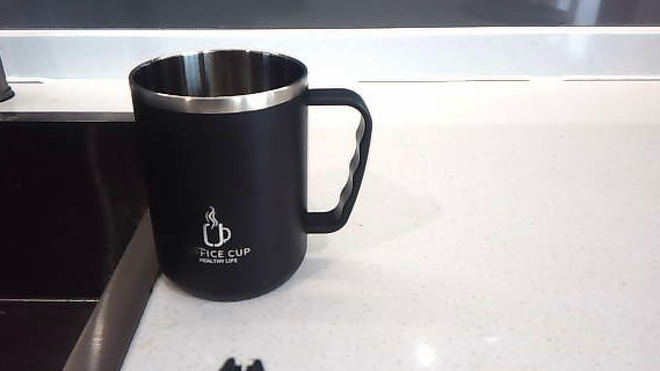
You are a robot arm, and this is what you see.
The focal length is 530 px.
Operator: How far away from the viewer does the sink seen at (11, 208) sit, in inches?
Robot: about 19.8 inches
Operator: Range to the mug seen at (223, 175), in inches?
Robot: about 9.1 inches
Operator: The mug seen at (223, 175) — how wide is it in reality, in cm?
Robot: about 10.9 centimeters
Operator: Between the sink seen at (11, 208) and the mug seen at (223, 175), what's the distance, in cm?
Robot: about 36.2 centimeters
